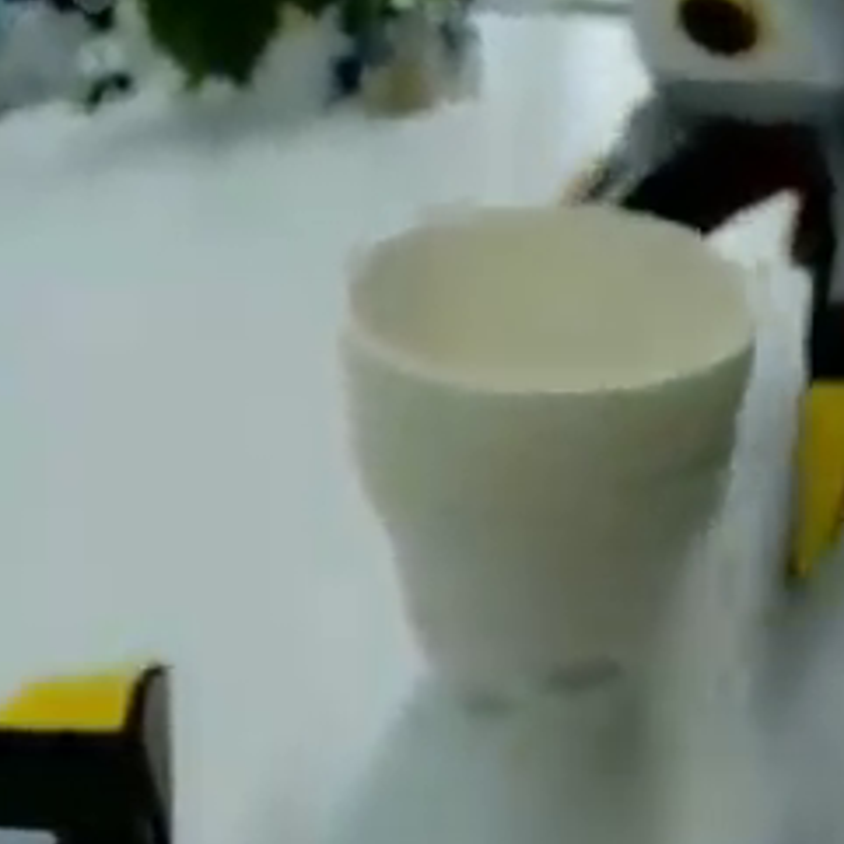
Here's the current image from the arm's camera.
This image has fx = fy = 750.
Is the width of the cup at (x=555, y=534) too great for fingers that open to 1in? yep
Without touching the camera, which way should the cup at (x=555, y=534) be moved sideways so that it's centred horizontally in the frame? left
